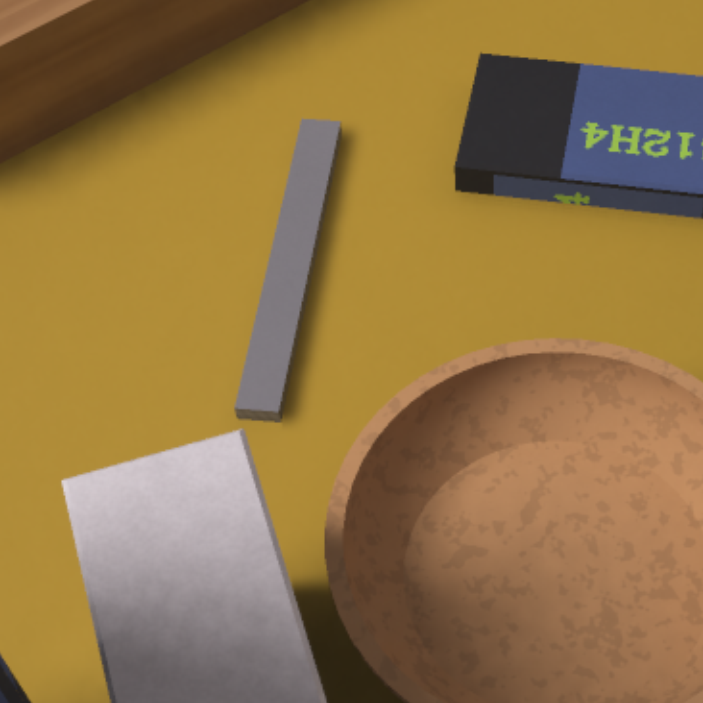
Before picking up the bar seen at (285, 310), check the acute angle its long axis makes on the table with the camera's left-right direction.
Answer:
81 degrees
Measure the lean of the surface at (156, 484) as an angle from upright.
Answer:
90 degrees
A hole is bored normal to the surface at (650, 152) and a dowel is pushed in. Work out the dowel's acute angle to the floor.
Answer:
90 degrees
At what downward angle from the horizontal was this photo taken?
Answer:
54 degrees
